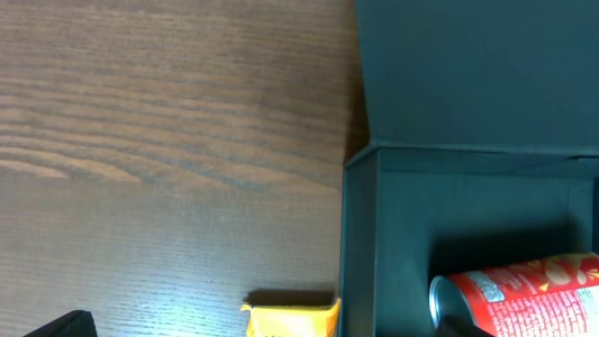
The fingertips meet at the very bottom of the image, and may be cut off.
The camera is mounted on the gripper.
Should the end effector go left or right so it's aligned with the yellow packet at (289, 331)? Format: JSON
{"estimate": "right"}

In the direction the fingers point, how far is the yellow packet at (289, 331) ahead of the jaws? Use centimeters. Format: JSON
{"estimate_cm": 12.4}

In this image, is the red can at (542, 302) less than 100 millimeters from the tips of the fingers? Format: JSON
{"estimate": false}

